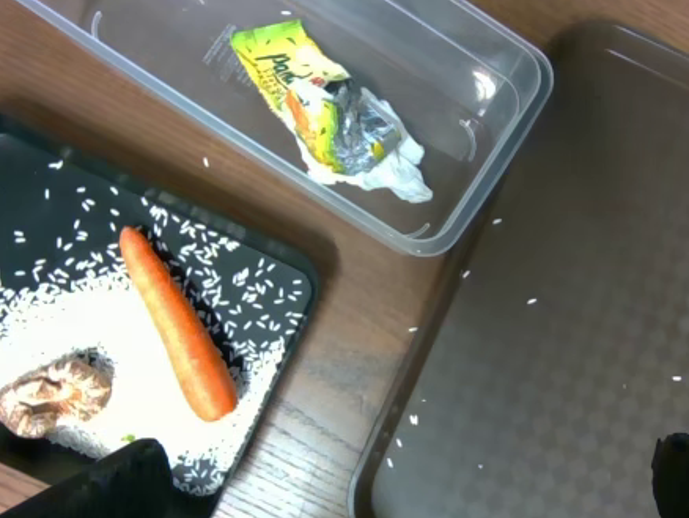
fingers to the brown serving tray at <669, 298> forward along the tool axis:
25.2 cm
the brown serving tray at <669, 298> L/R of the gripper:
right
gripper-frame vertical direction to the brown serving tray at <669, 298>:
down
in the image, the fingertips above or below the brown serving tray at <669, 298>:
below
